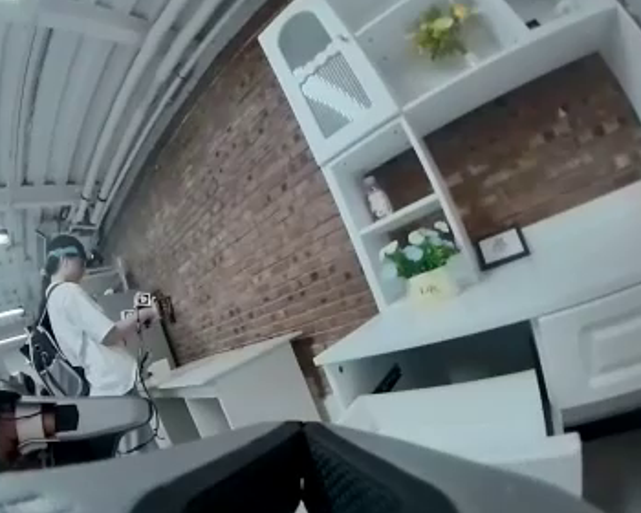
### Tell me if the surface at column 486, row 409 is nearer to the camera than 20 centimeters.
No.

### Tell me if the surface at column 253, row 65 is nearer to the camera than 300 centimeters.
Yes.

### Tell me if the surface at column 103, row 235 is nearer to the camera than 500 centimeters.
Yes.

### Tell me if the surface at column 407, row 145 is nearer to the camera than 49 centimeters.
No.

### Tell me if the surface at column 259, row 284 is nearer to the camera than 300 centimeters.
Yes.

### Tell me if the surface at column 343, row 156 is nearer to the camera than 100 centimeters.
Yes.

